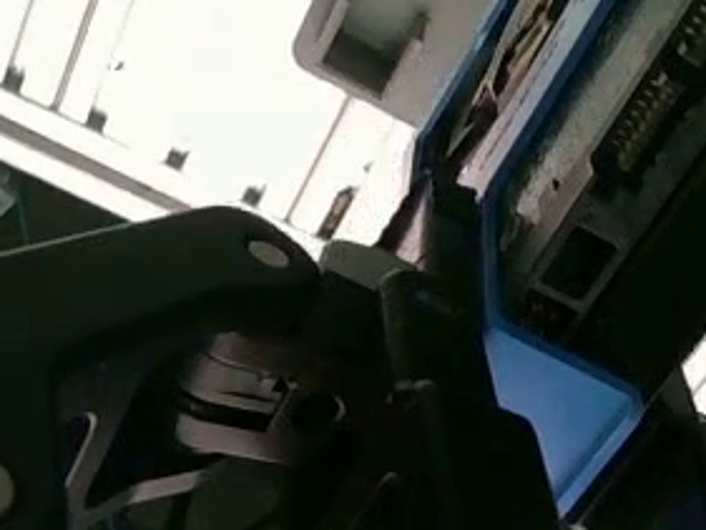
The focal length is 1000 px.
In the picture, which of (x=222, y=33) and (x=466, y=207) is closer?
(x=466, y=207)

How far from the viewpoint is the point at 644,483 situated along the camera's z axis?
12.4 cm

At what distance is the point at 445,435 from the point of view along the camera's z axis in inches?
3.50

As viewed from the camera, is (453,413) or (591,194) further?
(591,194)

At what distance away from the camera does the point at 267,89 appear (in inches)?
18.84

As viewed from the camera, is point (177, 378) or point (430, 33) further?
point (430, 33)

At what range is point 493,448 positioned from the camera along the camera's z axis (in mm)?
90

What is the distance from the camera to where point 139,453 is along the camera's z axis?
10.5 cm

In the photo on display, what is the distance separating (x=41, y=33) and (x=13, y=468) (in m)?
0.437

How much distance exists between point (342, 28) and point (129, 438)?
36.9 cm

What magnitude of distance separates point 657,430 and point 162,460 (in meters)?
0.063

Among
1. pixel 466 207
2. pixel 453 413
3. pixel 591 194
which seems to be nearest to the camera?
pixel 453 413

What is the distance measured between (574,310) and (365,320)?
28 mm

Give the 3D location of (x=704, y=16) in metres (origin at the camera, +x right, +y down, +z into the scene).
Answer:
(0.040, -0.028, 0.112)

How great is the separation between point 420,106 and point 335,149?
0.050 m

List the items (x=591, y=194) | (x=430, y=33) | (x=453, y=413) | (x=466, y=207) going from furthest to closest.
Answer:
(x=430, y=33) > (x=466, y=207) > (x=591, y=194) > (x=453, y=413)

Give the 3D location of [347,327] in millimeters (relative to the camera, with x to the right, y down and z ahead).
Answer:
(0, 7, 114)

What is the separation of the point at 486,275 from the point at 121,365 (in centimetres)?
5.4

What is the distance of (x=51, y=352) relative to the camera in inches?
3.34

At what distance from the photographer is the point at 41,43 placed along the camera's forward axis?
0.480m

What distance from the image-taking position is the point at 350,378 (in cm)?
11.3

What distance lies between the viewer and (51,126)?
1.627 ft

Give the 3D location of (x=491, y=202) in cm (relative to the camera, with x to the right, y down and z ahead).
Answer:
(2.1, -0.9, 15.1)
